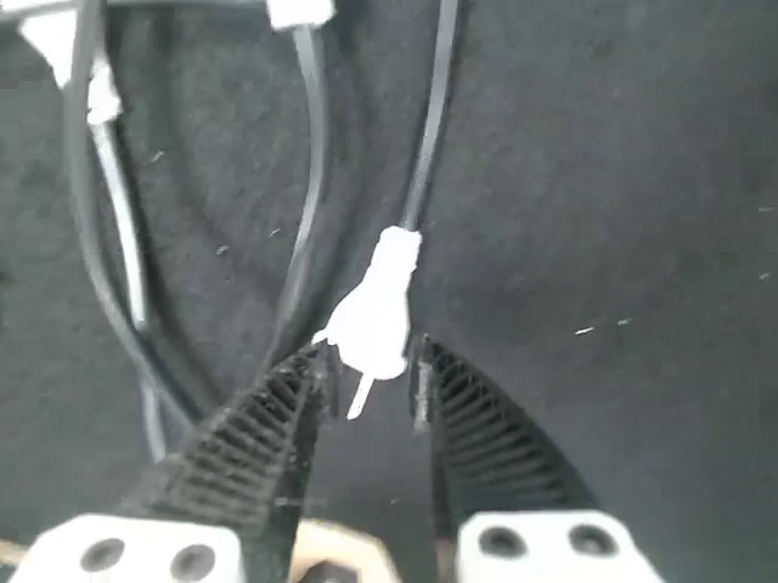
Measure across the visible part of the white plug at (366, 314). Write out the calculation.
Actual size ≈ 2.2 cm
Opposite edges: (343, 299), (406, 340)
Apparent size = √((406 − 343)² + (340 − 299)²) = 75 px
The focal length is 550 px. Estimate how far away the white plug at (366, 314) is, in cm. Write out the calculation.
Distance from the camera = focal length × actual size ÷ apparent size = 550 × 2.2 ÷ 75 = 16.1 cm
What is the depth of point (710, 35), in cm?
13.5
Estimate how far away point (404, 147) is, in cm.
14.2
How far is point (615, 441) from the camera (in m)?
0.177
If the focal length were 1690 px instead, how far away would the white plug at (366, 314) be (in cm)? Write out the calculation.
Distance from the camera = focal length × actual size ÷ apparent size = 1690 × 2.2 ÷ 75 = 49.6 cm
